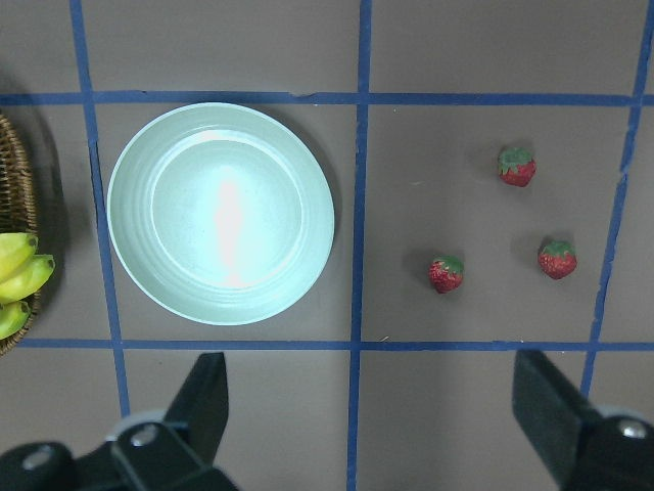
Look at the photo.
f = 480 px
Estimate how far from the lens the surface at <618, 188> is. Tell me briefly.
From the lens, the surface at <618, 188> is about 43.6cm away.
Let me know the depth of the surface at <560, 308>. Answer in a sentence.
The estimated depth of the surface at <560, 308> from the camera is 47.1cm.
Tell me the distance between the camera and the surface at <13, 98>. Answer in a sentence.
Along the camera's viewing axis, the surface at <13, 98> is 41.0cm out.
